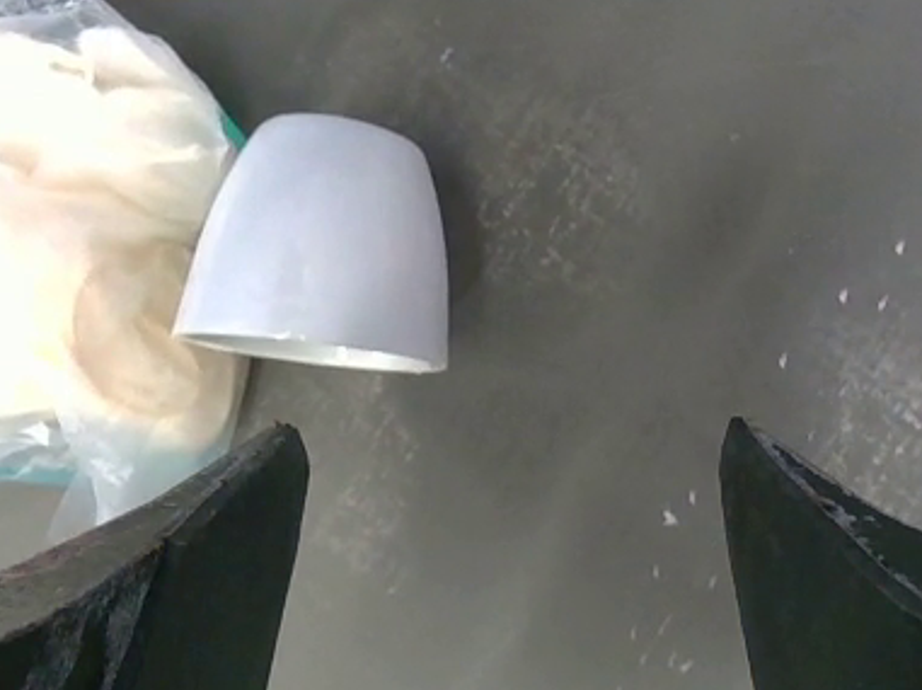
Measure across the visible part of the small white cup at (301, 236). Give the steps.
Actual size: about 3.9 cm
Opposite edges: (207, 225), (445, 255)
Size in pixels = sqrt((445 - 207)^2 + (255 - 225)^2) = 240 px
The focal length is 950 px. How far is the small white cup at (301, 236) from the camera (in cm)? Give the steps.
Distance from the camera = focal length * actual size / size in pixels = 950 * 3.9 / 240 = 15.4 cm
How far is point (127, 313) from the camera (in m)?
0.163
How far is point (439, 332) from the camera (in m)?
0.158
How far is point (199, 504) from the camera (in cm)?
10.8
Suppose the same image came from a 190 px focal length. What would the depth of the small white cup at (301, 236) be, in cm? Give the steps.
Distance from the camera = focal length * actual size / size in pixels = 190 * 3.9 / 240 = 3.1 cm
